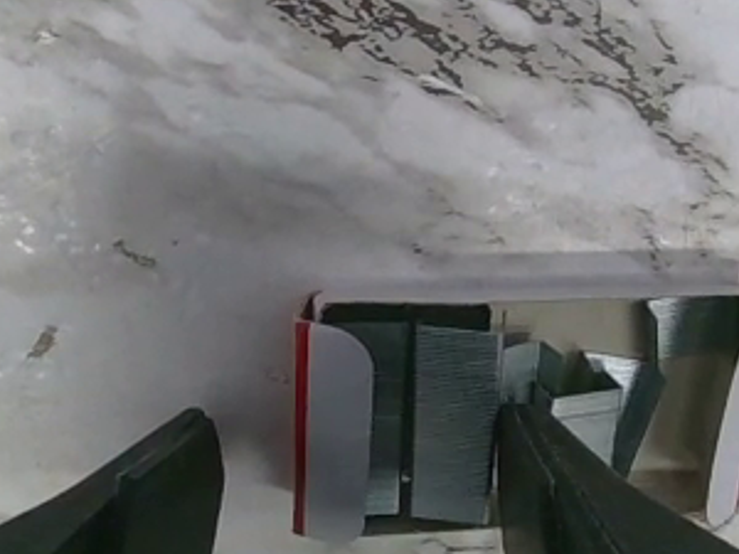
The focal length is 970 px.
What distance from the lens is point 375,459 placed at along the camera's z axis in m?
0.146

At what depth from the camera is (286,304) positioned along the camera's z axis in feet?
0.475

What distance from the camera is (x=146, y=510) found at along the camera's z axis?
105 mm

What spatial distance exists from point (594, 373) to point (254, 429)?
54mm

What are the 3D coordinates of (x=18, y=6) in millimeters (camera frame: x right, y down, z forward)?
(-44, -34, 124)

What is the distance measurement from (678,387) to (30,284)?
0.100 m

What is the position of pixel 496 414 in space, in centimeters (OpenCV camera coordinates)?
(1.9, 2.1, 14.6)

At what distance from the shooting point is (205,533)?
0.445ft

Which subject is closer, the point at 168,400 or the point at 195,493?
the point at 195,493

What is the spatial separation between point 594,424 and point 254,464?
0.179 feet

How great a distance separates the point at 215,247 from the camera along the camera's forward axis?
0.140 metres

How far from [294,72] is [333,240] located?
0.082 feet

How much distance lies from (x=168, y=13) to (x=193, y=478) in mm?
61

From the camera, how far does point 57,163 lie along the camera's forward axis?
0.133 meters

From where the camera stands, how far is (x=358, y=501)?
0.147 m

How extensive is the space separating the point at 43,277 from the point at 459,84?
6.5cm

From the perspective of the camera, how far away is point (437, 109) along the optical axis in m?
0.135

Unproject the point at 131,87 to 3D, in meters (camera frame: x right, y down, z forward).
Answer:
(-0.031, -0.025, 0.130)

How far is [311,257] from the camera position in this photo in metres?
0.142

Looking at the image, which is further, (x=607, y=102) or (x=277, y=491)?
(x=277, y=491)

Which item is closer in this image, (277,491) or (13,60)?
(13,60)
